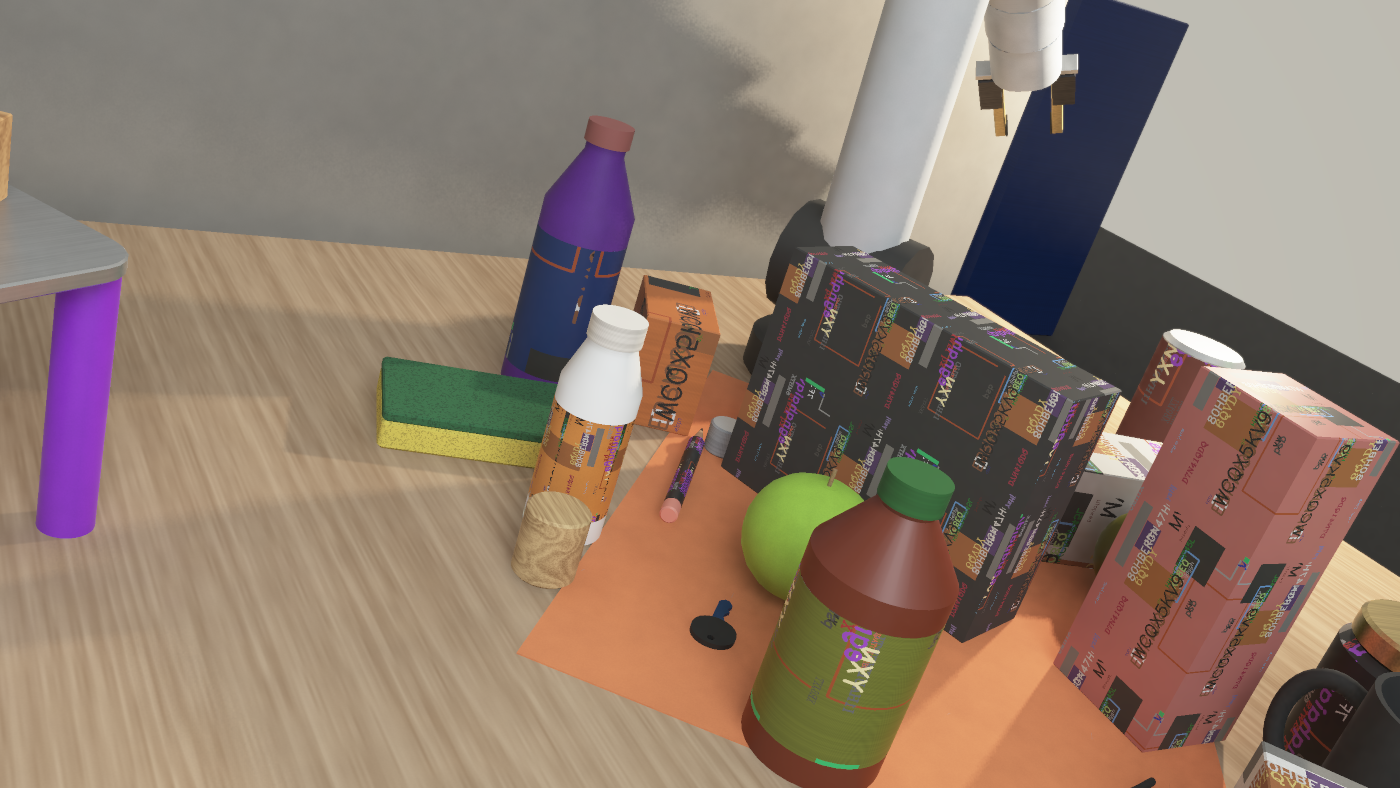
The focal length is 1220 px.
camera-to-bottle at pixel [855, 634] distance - 0.510 m.
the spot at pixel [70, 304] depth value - 0.503 m.
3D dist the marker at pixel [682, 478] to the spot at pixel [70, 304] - 0.360 m.
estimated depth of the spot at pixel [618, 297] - 1.038 m.
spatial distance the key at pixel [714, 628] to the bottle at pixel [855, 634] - 0.133 m.
